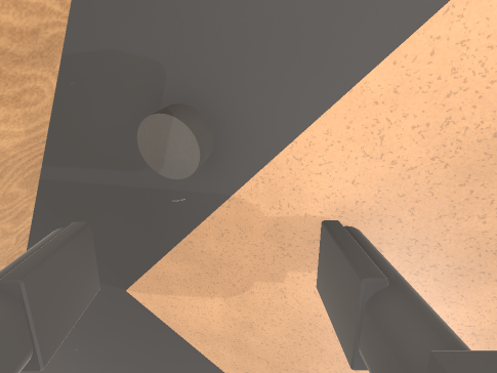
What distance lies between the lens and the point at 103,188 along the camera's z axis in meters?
0.12

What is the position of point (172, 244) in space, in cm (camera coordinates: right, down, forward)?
(-3.6, 2.7, 13.1)

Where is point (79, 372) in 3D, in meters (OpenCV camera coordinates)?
(-0.168, 0.183, 0.277)

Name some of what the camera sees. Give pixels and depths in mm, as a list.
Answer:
- cap (175,140): 86 mm

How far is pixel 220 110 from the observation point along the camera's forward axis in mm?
88

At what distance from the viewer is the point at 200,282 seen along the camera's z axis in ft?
0.46

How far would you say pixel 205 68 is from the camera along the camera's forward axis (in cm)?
8.3

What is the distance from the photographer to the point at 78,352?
0.814 ft

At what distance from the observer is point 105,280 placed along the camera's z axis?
0.552 feet

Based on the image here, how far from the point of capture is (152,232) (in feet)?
0.43

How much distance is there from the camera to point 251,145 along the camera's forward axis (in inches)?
3.62
